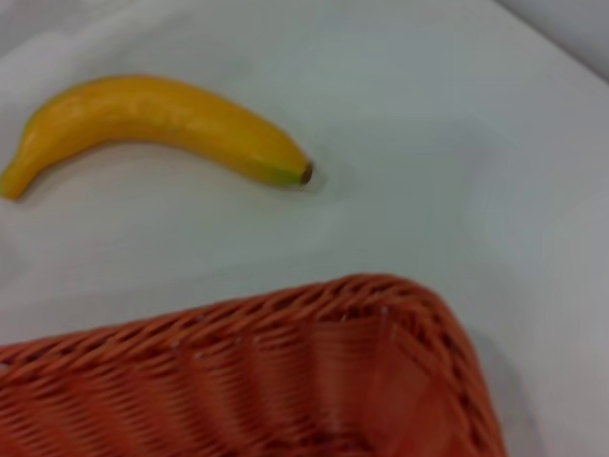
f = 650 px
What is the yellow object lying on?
A pale, whitish surface
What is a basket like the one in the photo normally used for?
It is normally used for holding or carrying things.
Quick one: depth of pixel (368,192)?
356 millimetres.
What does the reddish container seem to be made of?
It seems to be made of woven wicker or wicker-like plastic strands.
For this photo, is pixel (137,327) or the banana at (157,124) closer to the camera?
Pixel (137,327).
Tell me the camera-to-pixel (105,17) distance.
450 millimetres.
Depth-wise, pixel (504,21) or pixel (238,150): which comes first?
Pixel (238,150).
